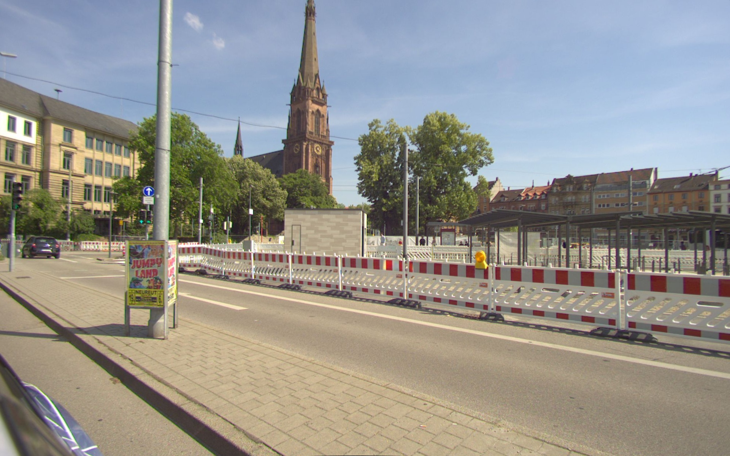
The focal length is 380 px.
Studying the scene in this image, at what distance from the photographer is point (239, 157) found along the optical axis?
7116 cm

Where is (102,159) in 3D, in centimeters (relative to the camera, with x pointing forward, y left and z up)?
(6721, 4555, 1167)

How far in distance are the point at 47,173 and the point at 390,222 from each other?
176ft

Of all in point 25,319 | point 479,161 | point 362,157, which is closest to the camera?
point 25,319

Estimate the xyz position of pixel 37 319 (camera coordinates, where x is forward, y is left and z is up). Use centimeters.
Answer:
(682, 579, -162)

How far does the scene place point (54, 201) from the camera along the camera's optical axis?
5360 centimetres

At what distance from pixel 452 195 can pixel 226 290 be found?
1825 inches

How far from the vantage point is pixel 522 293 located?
12.3 meters

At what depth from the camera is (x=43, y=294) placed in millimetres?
8908

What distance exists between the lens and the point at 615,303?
9.29 m

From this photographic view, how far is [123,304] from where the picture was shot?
7.31 meters

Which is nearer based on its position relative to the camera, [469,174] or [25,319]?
[25,319]

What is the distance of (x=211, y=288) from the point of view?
11446 millimetres

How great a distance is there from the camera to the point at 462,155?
182ft

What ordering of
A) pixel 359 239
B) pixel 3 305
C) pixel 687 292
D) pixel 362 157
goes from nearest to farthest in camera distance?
pixel 687 292 < pixel 3 305 < pixel 359 239 < pixel 362 157

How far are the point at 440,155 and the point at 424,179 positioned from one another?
707 centimetres

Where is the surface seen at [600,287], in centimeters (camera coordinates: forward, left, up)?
(656, -416, -102)

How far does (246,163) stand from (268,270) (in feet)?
175

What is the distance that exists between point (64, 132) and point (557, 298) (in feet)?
246

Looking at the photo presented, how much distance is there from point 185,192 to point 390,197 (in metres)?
30.2

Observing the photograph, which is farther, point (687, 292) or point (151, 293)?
point (151, 293)

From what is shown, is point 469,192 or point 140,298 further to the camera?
point 469,192

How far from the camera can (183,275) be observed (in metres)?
16.6
